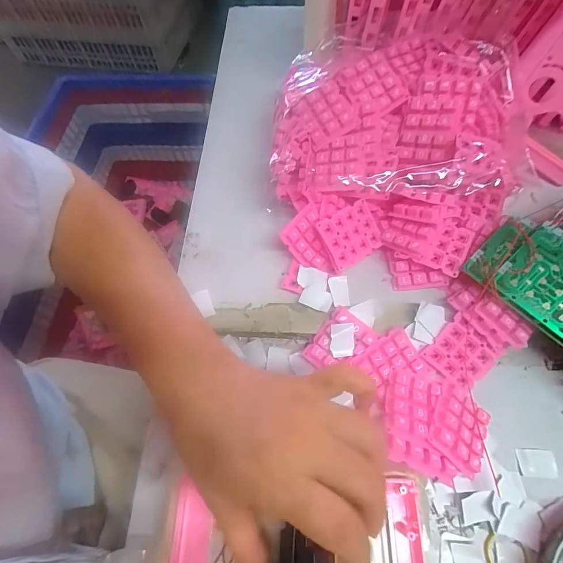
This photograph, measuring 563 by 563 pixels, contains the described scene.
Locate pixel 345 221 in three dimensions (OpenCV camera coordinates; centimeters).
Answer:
(6.2, -5.8, 32.7)

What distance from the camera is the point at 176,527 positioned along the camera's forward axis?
0.772 ft

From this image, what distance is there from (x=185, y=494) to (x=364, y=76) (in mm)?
402

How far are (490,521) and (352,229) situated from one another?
0.257 meters

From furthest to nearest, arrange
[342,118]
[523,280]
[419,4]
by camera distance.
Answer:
[419,4]
[342,118]
[523,280]

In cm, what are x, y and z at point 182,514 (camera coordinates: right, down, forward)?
(-7.0, 16.4, 23.9)

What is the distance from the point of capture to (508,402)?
29.6 centimetres

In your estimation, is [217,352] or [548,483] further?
[548,483]

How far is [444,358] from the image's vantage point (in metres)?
0.301

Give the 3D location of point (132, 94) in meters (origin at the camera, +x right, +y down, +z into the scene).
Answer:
(-0.417, -0.525, 0.949)

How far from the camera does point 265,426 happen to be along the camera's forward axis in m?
0.186

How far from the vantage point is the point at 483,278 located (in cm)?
29.8

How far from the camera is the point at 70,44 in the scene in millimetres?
1576

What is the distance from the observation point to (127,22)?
141.6 centimetres

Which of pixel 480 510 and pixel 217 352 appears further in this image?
pixel 480 510

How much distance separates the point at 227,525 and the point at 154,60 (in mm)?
1839

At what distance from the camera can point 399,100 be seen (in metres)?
0.336

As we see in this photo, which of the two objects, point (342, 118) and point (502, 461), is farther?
point (342, 118)

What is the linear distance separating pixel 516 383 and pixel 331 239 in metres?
0.209

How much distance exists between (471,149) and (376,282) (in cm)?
14.6

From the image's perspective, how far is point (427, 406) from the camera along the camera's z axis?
275 mm

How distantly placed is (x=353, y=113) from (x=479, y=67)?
0.450 feet

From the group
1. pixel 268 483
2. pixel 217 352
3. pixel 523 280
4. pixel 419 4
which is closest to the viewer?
pixel 268 483
